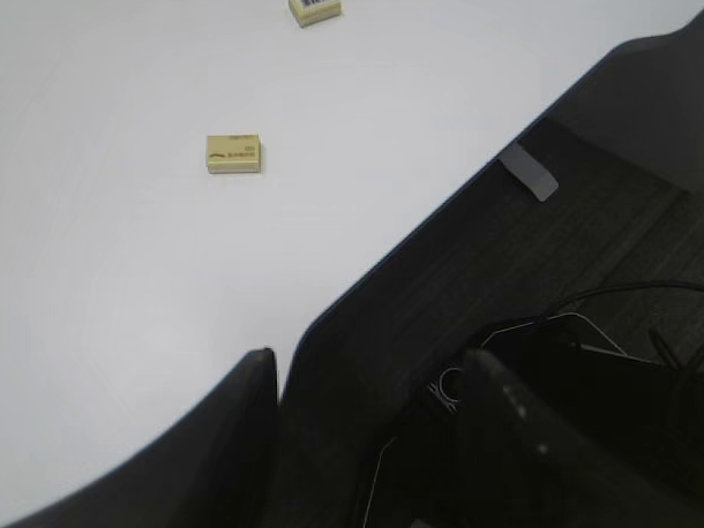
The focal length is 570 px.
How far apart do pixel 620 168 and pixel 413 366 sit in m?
0.572

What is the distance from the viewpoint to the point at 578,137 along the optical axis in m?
1.130

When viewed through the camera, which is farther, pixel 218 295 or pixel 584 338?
pixel 584 338

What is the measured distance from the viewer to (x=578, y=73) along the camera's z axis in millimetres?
393

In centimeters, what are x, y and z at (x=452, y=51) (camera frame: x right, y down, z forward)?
(7.1, -14.9, 39.3)

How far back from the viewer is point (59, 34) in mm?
377

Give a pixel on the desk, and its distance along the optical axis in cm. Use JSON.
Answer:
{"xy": [126, 272], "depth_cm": 32.6}

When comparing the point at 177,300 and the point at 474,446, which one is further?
the point at 177,300

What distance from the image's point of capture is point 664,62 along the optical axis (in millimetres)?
874

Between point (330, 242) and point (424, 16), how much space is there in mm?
187

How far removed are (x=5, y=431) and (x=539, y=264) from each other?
917 millimetres

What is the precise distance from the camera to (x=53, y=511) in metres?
0.067

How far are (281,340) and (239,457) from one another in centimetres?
22.9

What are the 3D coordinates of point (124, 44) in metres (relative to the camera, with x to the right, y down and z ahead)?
(-0.152, -0.147, 0.377)

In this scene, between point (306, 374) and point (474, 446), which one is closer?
point (474, 446)

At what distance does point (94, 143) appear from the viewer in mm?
352

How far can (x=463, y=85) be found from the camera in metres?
0.383

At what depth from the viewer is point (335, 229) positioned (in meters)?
0.343
